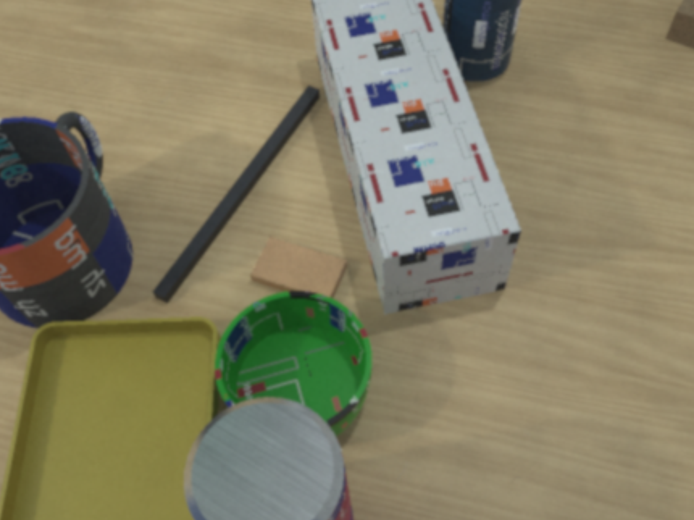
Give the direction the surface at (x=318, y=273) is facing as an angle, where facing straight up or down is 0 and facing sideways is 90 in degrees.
0
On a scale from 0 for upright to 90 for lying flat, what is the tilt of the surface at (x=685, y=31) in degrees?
0
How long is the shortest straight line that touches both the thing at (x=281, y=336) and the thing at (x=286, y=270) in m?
0.015
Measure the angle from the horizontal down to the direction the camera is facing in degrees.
58
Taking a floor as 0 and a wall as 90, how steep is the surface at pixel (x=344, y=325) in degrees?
84
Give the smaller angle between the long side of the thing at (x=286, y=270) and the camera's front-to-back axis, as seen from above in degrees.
64
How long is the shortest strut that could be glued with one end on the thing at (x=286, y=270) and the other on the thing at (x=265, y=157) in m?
0.036
